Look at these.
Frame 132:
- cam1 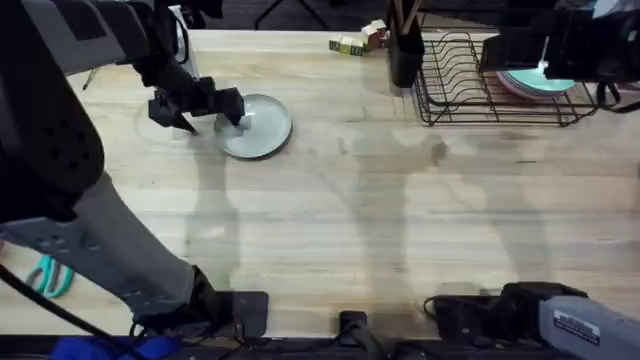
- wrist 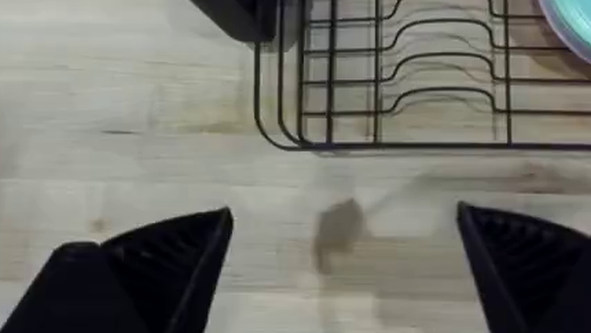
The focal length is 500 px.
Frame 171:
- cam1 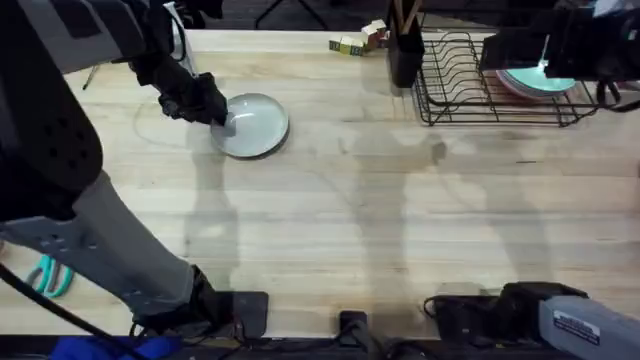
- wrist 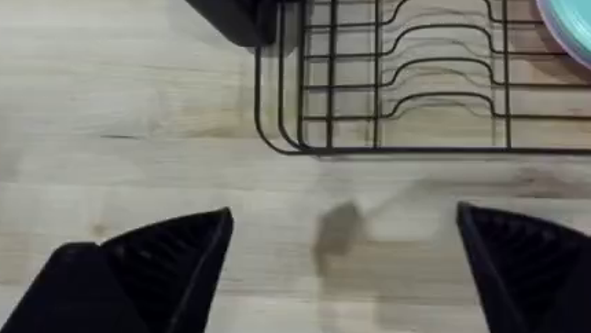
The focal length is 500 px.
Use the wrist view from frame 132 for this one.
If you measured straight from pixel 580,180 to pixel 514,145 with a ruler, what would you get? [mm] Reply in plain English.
My estimate is 65 millimeters.
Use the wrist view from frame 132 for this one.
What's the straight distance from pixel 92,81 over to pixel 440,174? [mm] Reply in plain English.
Close to 326 millimeters.
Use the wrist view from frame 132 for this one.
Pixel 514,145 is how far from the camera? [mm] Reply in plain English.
Roughly 398 millimeters from the viewpoint.
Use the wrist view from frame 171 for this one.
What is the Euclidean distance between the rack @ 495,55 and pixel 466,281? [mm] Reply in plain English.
I'd say 196 millimeters.
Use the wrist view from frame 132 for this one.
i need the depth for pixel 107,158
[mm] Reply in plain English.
I'd say 470 millimeters.
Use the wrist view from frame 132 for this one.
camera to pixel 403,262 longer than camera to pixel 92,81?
Nope
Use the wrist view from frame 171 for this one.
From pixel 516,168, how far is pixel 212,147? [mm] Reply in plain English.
That's roughly 264 millimeters.
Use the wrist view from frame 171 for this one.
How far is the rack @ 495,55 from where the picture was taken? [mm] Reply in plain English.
Close to 426 millimeters.
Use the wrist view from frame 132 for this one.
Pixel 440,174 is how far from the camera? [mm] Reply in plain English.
Looks like 419 millimeters.
